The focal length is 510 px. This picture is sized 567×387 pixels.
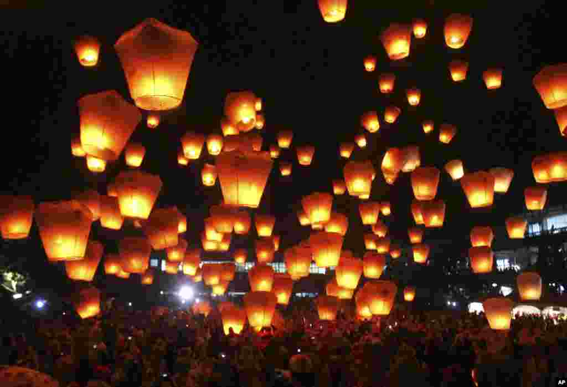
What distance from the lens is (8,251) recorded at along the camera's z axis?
15.5m

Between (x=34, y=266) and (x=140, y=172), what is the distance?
10576 mm

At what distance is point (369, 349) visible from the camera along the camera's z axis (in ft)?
20.4

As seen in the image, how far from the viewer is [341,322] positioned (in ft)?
39.1

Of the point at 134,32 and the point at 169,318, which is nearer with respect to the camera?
the point at 134,32

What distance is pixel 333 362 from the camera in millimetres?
5930

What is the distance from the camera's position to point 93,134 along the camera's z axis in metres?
5.73

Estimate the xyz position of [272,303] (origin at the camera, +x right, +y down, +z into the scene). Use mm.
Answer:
(-204, 2065, 9555)

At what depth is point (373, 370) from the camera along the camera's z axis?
5.77 m

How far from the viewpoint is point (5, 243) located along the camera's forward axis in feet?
49.0

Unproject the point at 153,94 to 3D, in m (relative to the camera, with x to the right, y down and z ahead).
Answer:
(-1.23, -0.93, 4.79)

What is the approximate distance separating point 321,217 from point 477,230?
15.3 ft

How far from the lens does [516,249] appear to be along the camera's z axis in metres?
26.7

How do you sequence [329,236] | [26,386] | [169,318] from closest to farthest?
[26,386]
[329,236]
[169,318]

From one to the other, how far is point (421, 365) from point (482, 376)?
660mm

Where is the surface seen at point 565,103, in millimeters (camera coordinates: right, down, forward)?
(4188, -1336, 7512)

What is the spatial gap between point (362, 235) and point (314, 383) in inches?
483

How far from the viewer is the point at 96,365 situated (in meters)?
5.99

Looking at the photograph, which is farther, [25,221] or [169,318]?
[169,318]

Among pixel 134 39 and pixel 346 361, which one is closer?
pixel 134 39

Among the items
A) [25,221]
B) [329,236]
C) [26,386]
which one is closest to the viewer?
[26,386]

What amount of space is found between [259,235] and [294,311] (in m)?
3.71

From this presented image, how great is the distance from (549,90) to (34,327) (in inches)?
411
